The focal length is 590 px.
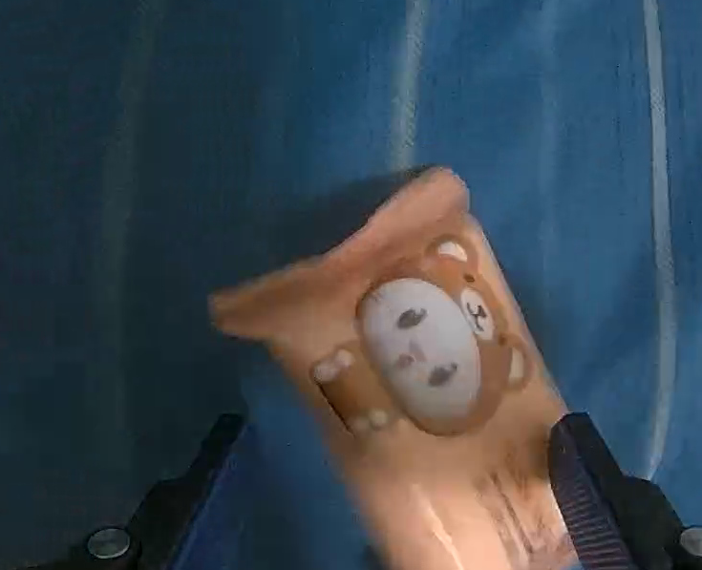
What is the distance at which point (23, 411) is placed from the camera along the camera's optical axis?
106mm

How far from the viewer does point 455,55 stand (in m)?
0.118

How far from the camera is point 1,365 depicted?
10.6 centimetres

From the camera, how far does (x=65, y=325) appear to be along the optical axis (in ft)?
0.353

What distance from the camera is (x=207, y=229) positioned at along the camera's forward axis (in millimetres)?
111

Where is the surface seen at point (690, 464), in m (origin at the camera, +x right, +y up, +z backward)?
(0.077, -0.042, -0.115)

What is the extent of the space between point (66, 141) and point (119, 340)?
0.138 ft

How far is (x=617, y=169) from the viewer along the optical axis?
11.9 centimetres

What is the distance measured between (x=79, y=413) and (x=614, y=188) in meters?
0.122

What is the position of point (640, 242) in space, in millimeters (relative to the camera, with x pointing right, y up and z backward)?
(63, 9, -118)

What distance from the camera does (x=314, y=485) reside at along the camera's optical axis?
0.112 meters

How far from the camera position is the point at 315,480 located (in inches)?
4.43

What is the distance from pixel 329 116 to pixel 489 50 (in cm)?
3.9

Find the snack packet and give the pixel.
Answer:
(436, 393)

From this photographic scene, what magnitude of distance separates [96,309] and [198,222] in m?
0.027
